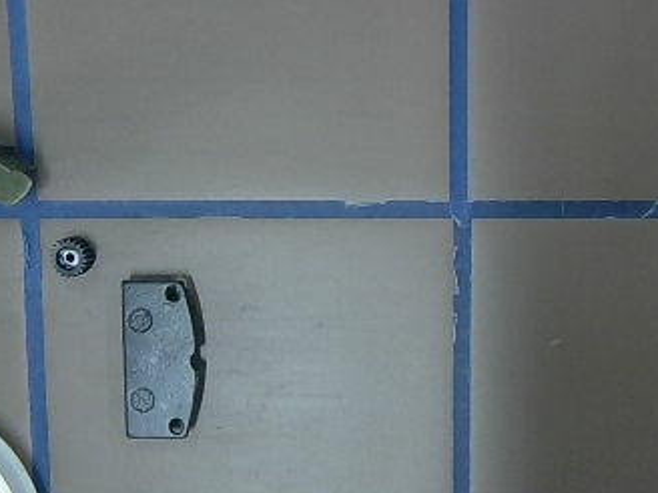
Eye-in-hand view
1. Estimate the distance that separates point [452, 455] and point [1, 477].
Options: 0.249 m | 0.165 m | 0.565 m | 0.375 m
0.249 m
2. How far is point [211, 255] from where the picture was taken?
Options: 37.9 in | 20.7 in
20.7 in
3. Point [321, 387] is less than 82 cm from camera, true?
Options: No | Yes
Yes
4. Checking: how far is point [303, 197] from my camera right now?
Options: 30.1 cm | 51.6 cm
51.6 cm
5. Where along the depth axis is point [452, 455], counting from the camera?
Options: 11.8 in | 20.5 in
20.5 in
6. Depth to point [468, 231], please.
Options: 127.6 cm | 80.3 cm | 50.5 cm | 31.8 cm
50.5 cm
